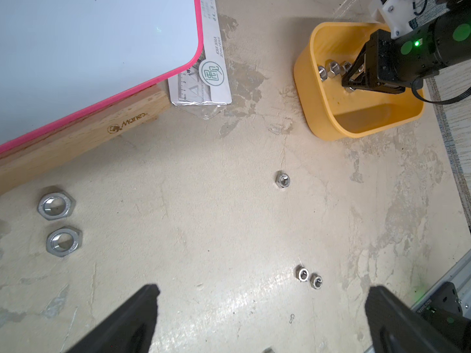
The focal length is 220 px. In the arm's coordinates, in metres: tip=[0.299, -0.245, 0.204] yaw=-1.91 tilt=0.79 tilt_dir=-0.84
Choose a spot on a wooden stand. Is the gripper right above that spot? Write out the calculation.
Wooden stand: pixel (13, 167)
Spot straight below the gripper: (199, 249)
Gap right in the picture: about -0.144 m
Gap up in the picture: about 0.066 m
Picture right, in the arm's axes = (cos(yaw), sin(yaw)) = (cos(-1.91), sin(-1.91)) = (-0.333, -0.943)
Picture up, in the arm's axes = (-sin(yaw), cos(yaw)) = (0.943, -0.333)
Move = gap right * picture right + gap up * picture up = -0.144 * (-0.333, -0.943) + 0.066 * (0.943, -0.333) = (0.110, 0.114) m
Goal = tip + move = (0.299, -0.245) + (0.110, 0.114) = (0.409, -0.131) m
Distance to move = sqrt(0.110^2 + 0.114^2) = 0.158 m
Lined up (within 0.02 m)? 0.158 >= 0.02, so no
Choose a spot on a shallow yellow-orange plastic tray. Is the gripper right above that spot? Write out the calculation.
Shallow yellow-orange plastic tray: pixel (341, 114)
Spot straight below the gripper: (199, 249)
Gap right in the picture: about 0.227 m
Gap up in the picture: about 0.202 m
Picture right, in the arm's axes = (cos(yaw), sin(yaw)) = (cos(-1.91), sin(-1.91)) = (-0.333, -0.943)
Picture up, in the arm's axes = (-sin(yaw), cos(yaw)) = (0.943, -0.333)
Move = gap right * picture right + gap up * picture up = 0.227 * (-0.333, -0.943) + 0.202 * (0.943, -0.333) = (0.115, -0.281) m
Goal = tip + move = (0.299, -0.245) + (0.115, -0.281) = (0.414, -0.526) m
Distance to move = sqrt(0.115^2 + (-0.281)^2) = 0.304 m
Lined up (within 0.02 m)? 0.304 >= 0.02, so no
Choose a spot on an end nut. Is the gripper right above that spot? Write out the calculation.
End nut: pixel (62, 239)
Spot straight below the gripper: (199, 249)
Gap right in the picture: about -0.127 m
Gap up in the picture: about 0.015 m
Picture right, in the arm's axes = (cos(yaw), sin(yaw)) = (cos(-1.91), sin(-1.91)) = (-0.333, -0.943)
Picture up, in the arm's axes = (-sin(yaw), cos(yaw)) = (0.943, -0.333)
Move = gap right * picture right + gap up * picture up = -0.127 * (-0.333, -0.943) + 0.015 * (0.943, -0.333) = (0.056, 0.115) m
Goal = tip + move = (0.299, -0.245) + (0.056, 0.115) = (0.355, -0.130) m
Distance to move = sqrt(0.056^2 + 0.115^2) = 0.128 m
Lined up (within 0.02 m)? 0.128 >= 0.02, so no
